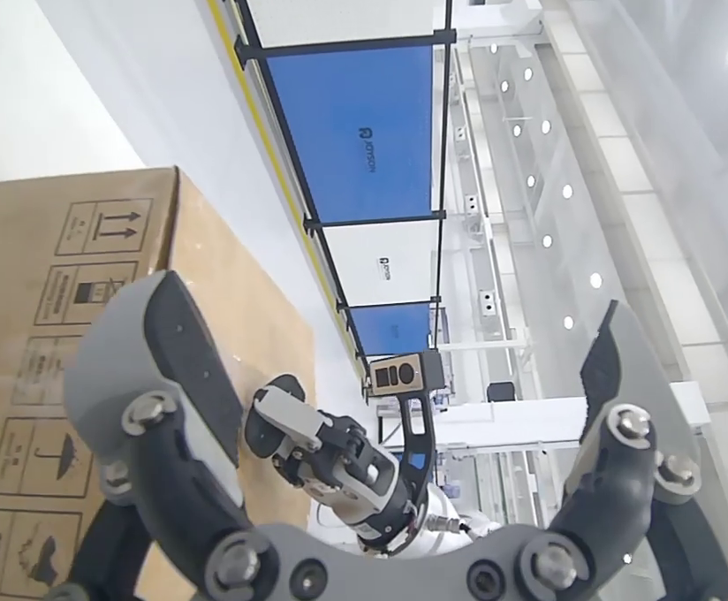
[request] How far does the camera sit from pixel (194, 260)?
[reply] ~25 cm.
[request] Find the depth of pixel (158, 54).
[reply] ~156 cm.
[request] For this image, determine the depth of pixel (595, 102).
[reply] ~539 cm.
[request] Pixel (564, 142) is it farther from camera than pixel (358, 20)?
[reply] Yes.
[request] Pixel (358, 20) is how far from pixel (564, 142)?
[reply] ~511 cm.
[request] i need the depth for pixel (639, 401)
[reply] ~8 cm.
